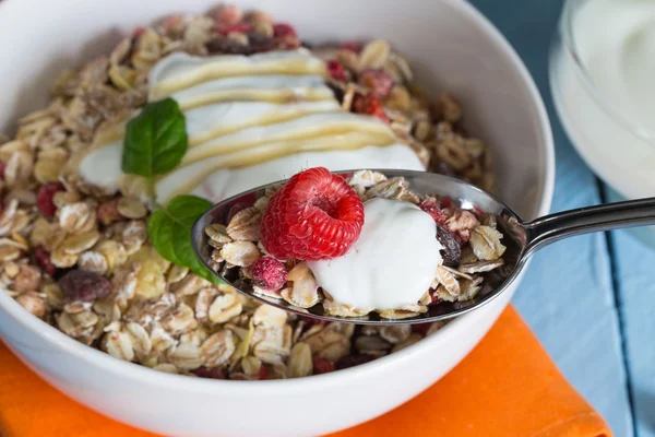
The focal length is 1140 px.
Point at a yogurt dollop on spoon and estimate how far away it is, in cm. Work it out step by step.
Pixel: (384, 259)
Edges: (334, 300), (433, 220)
Apparent span = sqrt((433 - 334)**2 + (300 - 220)**2) = 127 px
Real span ~ 2.6 cm
Depth = focal length * real span / apparent span = 1140 * 2.6 / 127 = 23.3 cm
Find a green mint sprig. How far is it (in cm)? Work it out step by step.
Pixel: (156, 160)
Edges: (147, 105), (195, 273)
Apparent span = sqrt((195 - 147)**2 + (273 - 105)**2) = 175 px
Real span ~ 4.2 cm
Depth = focal length * real span / apparent span = 1140 * 4.2 / 175 = 27.4 cm
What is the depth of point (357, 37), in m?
0.33
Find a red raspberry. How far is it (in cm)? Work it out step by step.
Pixel: (312, 217)
Edges: (261, 240), (357, 197)
Apparent span = sqrt((357 - 261)**2 + (240 - 197)**2) = 105 px
Real span ~ 2.1 cm
Depth = focal length * real span / apparent span = 1140 * 2.1 / 105 = 22.8 cm
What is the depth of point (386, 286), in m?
0.23
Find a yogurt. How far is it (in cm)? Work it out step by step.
Pixel: (252, 125)
Edges: (95, 138), (409, 148)
Apparent span = sqrt((409 - 95)**2 + (148 - 138)**2) = 314 px
Real span ~ 7.8 cm
Depth = focal length * real span / apparent span = 1140 * 7.8 / 314 = 28.3 cm
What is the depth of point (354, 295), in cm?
23.3
